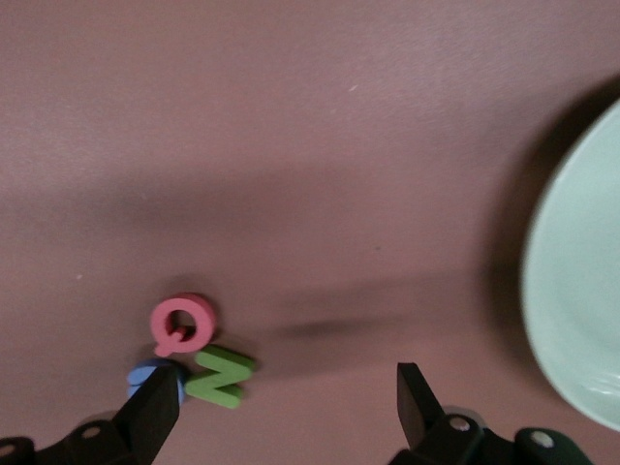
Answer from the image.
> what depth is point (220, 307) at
0.204 m
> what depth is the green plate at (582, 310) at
0.200 m
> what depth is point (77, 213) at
0.192 m
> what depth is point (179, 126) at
0.182 m
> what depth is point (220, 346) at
0.210 m
